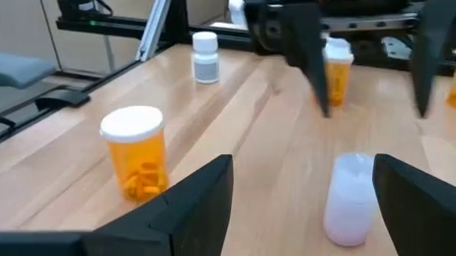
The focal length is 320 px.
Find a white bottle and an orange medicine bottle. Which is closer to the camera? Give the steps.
White bottle: at (205, 39), depth ≈ 43.1 cm
Orange medicine bottle: at (130, 128), depth ≈ 23.1 cm
Depths: 23.1 < 43.1
Closer: orange medicine bottle
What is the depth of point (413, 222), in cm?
8.1
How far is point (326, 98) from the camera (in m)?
0.21
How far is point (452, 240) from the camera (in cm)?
6.6
